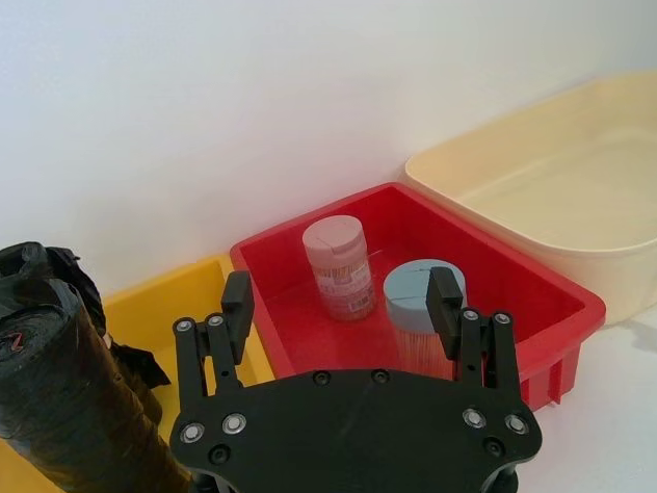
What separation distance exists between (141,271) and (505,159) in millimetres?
448

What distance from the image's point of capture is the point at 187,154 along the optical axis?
0.349 metres

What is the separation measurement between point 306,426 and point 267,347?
17.2cm

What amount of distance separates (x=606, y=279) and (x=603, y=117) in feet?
1.261

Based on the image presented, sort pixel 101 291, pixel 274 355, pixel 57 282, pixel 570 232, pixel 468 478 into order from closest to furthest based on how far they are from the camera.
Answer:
pixel 468 478 → pixel 57 282 → pixel 274 355 → pixel 101 291 → pixel 570 232

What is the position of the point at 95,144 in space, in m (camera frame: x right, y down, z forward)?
(-0.180, -0.079, 0.314)

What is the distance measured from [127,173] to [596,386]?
1.270 ft

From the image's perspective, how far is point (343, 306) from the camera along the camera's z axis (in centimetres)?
36.8

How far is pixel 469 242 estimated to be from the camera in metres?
0.333

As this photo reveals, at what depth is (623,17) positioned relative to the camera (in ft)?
1.742

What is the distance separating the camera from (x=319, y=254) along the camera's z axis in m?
0.340

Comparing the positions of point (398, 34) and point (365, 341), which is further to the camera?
point (398, 34)

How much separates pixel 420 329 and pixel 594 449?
12.7 centimetres

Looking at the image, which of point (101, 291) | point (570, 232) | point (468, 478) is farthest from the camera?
point (570, 232)

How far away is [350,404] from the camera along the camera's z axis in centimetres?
10.6

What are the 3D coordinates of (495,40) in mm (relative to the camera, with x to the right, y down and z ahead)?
(188, -233, 459)

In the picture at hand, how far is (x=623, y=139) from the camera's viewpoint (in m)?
0.553

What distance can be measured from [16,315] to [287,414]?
14.8 cm

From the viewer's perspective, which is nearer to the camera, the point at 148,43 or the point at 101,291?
the point at 148,43

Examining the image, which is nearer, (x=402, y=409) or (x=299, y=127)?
(x=402, y=409)

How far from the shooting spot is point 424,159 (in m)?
0.472

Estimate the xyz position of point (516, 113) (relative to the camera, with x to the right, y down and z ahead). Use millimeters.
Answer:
(235, -166, 509)

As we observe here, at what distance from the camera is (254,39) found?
1.132ft
